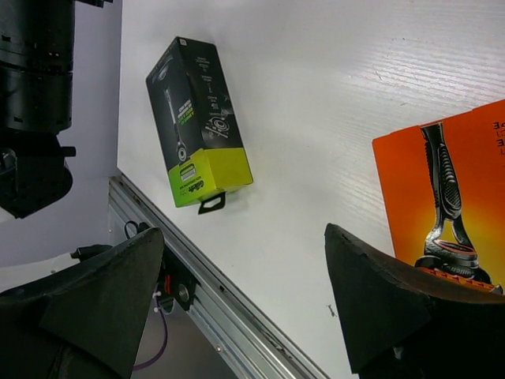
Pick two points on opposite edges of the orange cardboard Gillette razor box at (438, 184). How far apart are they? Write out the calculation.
Physical size ~ 9.6 cm
Edge pixels: (438, 121), (438, 271)
Size in pixels = 271 - 121 = 150 px
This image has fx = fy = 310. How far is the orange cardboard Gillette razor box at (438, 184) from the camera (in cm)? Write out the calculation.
Depth = focal length * physical size / size in pixels = 310 * 9.6 / 150 = 19.8 cm
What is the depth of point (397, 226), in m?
0.219
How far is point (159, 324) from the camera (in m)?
0.630
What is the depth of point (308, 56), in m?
0.284
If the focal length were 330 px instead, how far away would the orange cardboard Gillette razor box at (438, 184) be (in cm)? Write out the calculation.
Depth = focal length * physical size / size in pixels = 330 * 9.6 / 150 = 21.1 cm
